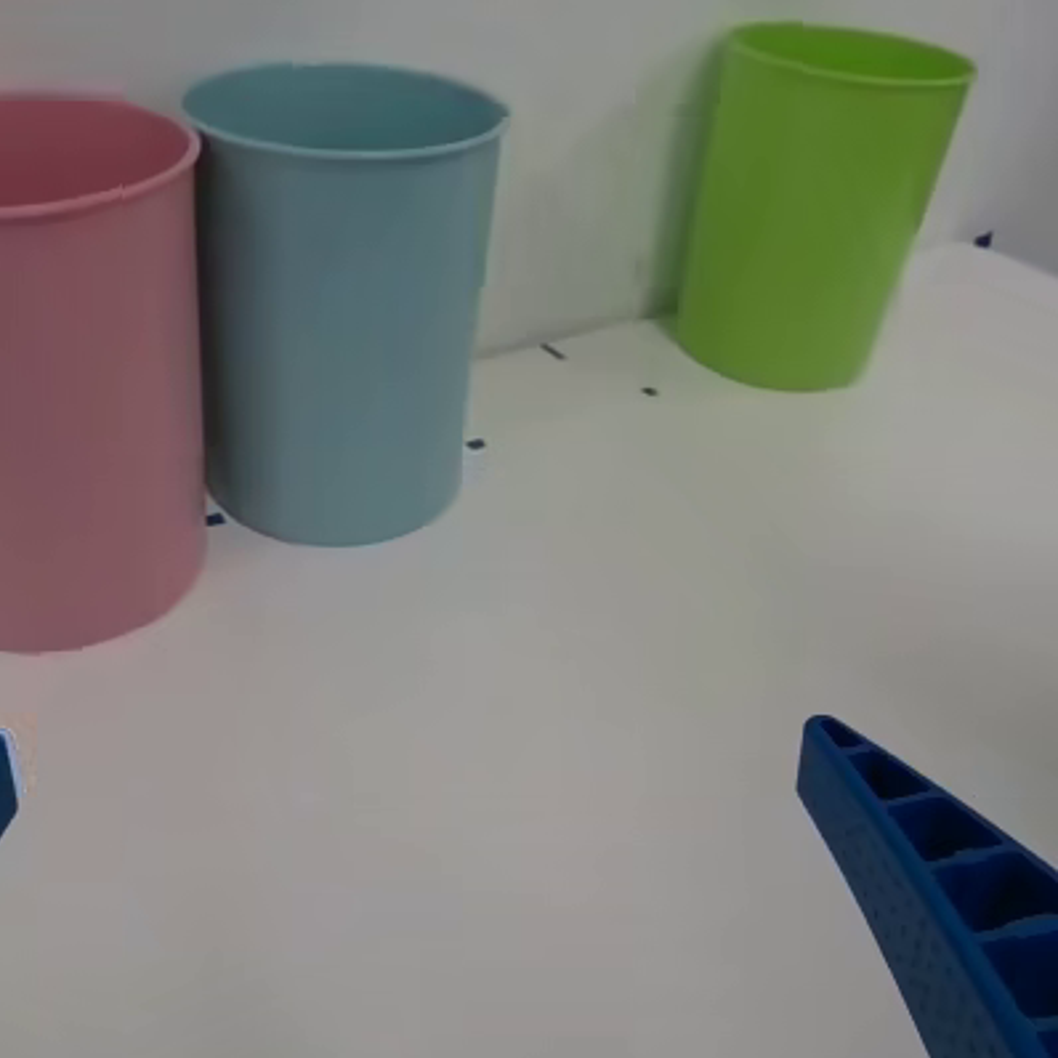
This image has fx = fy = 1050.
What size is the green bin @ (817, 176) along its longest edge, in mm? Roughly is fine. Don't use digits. two hundred sixty millimetres
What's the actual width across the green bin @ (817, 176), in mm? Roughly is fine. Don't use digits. one hundred forty-five millimetres
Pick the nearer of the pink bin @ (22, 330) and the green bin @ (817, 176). the pink bin
